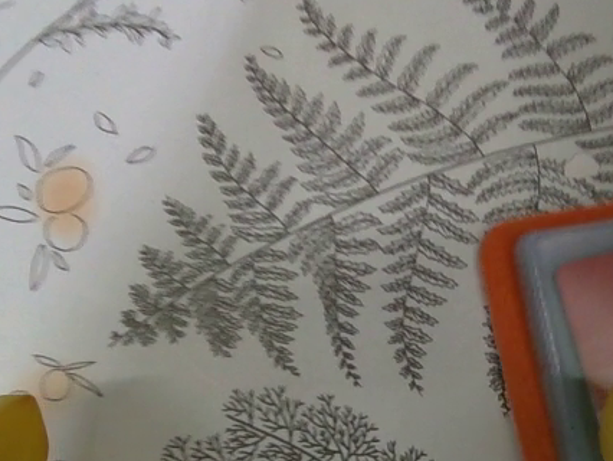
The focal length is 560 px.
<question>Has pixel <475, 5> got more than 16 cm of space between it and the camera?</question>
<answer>Nope</answer>
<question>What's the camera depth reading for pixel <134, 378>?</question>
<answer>Somewhere near 12.1 cm.</answer>
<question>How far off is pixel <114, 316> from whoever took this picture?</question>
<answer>I'd say 12.3 cm.</answer>
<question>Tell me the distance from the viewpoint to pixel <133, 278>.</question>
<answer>12.5 cm from the camera.</answer>
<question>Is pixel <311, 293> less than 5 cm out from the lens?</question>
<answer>Nope</answer>
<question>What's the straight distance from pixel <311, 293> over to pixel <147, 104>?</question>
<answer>Somewhere around 5.9 cm.</answer>
